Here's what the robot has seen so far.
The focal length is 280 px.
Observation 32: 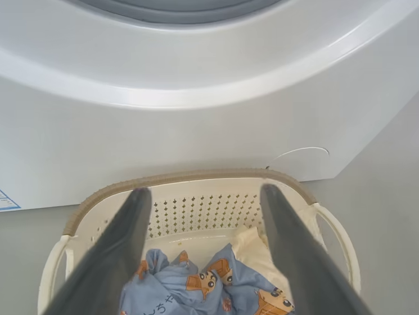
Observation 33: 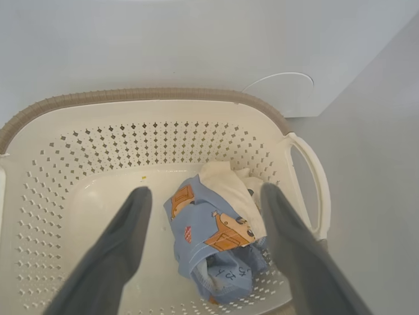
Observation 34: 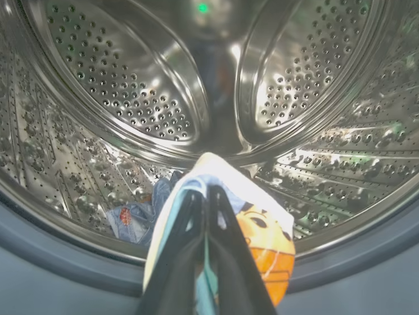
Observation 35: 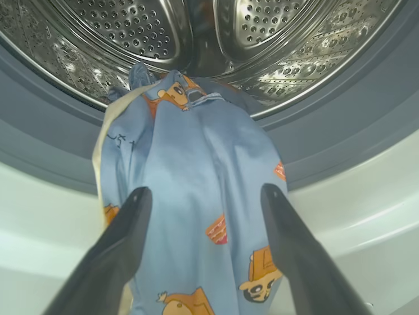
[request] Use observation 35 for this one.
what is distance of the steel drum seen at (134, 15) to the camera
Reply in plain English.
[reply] The depth is 414 millimeters.
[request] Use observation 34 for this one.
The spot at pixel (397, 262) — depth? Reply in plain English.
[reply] 181 millimeters or so.
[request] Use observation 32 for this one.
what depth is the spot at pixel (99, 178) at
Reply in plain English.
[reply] The camera is 371 millimeters from the spot at pixel (99, 178).
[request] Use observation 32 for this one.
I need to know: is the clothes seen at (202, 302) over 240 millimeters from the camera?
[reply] Yes
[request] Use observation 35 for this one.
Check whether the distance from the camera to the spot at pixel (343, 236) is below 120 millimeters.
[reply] No
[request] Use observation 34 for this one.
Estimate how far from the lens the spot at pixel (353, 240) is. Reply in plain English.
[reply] The spot at pixel (353, 240) sits about 216 millimeters away.
